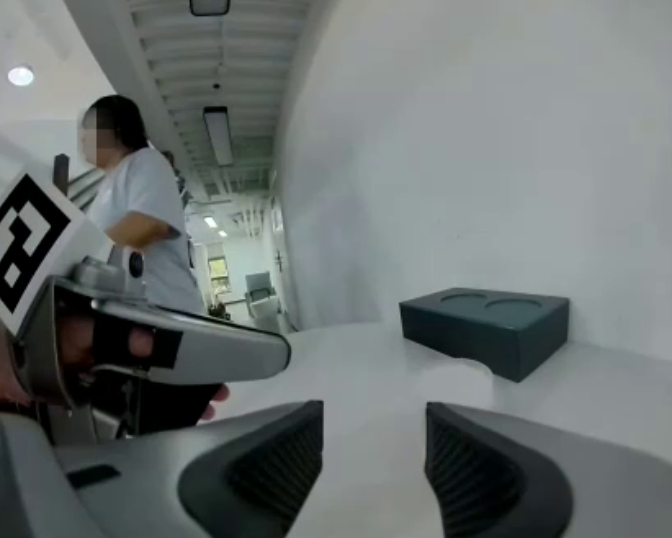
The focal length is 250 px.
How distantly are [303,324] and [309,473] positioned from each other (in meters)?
2.513

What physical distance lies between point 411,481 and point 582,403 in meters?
0.191

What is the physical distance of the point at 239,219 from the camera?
3575 millimetres

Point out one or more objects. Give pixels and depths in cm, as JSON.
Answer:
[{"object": "box", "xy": [484, 321], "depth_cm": 26.7}]

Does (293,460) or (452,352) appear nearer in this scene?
(293,460)

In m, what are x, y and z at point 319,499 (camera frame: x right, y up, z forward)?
(-0.018, -0.178, 0.150)

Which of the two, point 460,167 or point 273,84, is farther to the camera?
point 273,84

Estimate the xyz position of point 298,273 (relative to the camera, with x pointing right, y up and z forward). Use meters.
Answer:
(-0.353, -0.045, 2.318)

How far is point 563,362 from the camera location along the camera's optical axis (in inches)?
8.93

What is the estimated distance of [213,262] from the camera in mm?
3470

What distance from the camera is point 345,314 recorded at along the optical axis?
1.230m

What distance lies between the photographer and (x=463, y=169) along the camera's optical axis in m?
0.423

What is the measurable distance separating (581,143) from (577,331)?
0.880 ft

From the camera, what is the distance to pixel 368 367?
367 mm

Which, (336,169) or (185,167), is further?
(185,167)

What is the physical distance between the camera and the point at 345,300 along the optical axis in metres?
1.193

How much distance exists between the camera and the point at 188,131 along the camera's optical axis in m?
2.325

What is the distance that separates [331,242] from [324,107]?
0.673 m
